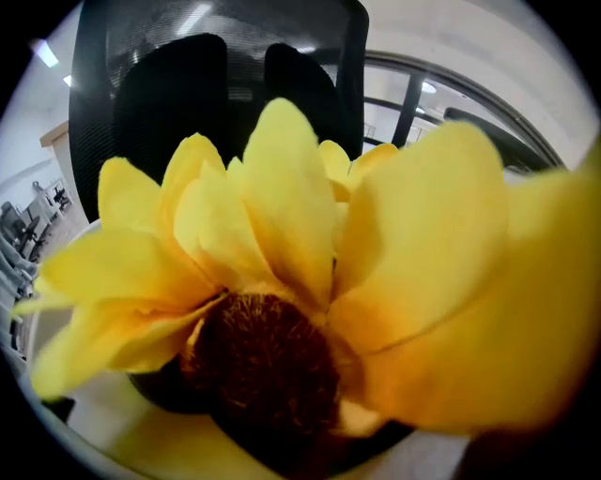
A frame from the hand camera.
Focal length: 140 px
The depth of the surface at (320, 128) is 198 millimetres.
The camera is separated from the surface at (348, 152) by 243 millimetres.
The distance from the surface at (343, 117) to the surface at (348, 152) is 66 millimetres.
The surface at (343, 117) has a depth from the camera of 203 millimetres.
